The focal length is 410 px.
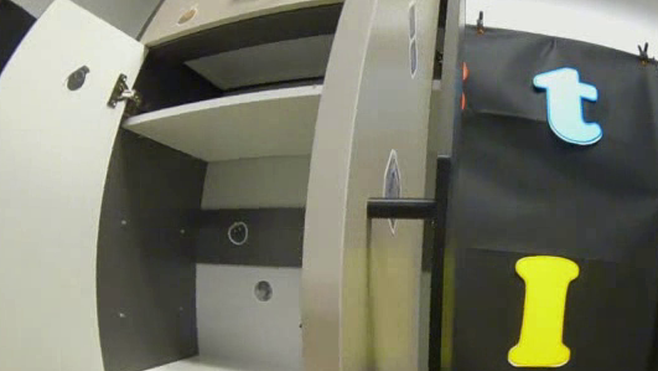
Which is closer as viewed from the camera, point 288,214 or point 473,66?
point 288,214

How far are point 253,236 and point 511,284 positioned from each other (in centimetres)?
61.4

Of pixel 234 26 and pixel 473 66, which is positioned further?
pixel 473 66

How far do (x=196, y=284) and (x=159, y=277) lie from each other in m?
0.089

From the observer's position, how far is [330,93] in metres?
0.140

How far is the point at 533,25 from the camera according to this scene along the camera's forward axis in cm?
115.1

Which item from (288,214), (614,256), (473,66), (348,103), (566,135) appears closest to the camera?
(348,103)

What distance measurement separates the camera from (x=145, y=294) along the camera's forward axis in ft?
1.994

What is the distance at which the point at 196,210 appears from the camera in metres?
0.760

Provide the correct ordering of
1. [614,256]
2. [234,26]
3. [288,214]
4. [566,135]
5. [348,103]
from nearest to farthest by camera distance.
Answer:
[348,103], [234,26], [288,214], [614,256], [566,135]

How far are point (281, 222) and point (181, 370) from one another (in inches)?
13.03

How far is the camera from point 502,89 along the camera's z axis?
3.267 ft

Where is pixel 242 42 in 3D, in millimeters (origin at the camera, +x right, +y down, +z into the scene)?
(-163, -275, 629)

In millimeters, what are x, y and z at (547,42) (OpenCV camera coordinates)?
(610, -540, 1027)

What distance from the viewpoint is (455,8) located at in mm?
413

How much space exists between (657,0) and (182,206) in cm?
209.9

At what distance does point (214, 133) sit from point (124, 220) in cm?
21.0

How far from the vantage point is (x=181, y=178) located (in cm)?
72.9

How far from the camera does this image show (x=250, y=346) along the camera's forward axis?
2.080 ft

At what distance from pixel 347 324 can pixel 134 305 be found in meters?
0.584

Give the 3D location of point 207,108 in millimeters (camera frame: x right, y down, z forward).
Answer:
(-172, -124, 525)

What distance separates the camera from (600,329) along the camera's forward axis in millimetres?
740

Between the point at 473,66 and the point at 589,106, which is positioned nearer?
the point at 589,106
